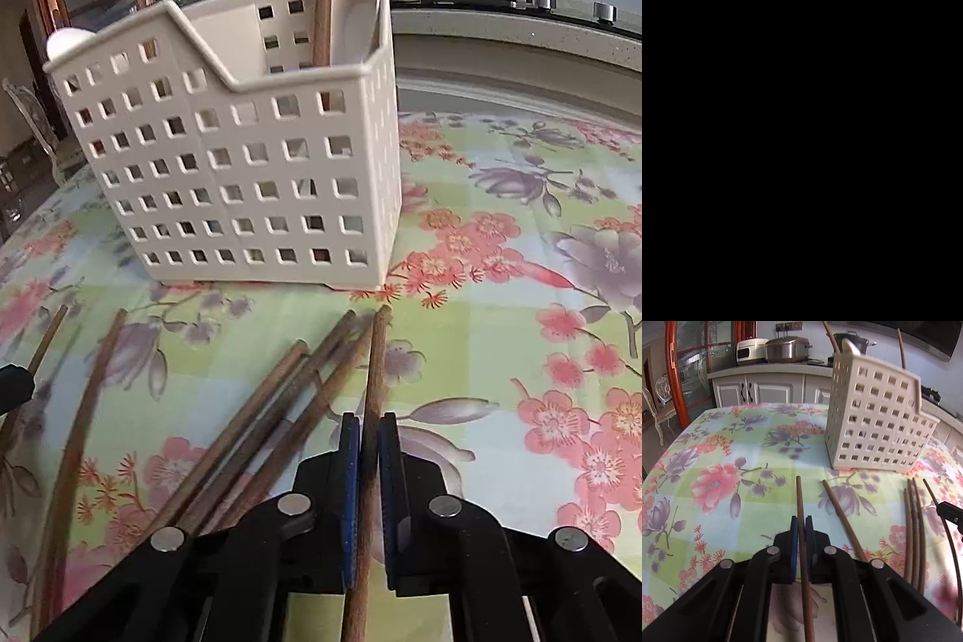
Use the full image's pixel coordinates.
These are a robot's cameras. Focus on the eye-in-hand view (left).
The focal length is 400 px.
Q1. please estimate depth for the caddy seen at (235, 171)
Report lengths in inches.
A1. 6.2 inches

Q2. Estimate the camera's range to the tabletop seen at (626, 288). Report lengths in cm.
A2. 16.6 centimeters

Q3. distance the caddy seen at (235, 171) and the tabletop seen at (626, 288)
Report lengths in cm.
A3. 20.0 centimeters

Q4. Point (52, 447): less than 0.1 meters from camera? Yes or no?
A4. no

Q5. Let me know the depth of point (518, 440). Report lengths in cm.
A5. 13.0 centimeters

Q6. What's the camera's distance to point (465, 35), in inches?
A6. 17.5 inches

